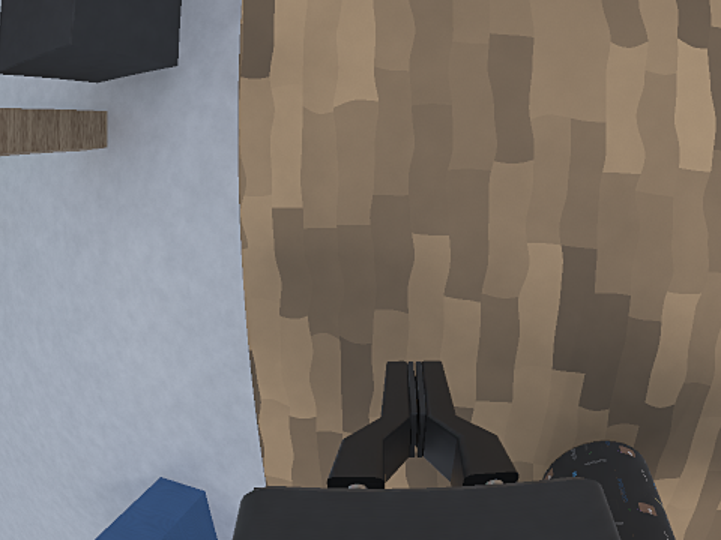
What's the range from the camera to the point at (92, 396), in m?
1.673 metres.
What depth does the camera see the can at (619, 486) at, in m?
0.210 metres.
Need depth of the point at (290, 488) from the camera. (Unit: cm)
10.7 centimetres.
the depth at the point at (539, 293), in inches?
9.9 inches.
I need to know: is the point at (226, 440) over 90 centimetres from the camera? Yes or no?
Yes.
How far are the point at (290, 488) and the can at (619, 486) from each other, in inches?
7.7 inches.
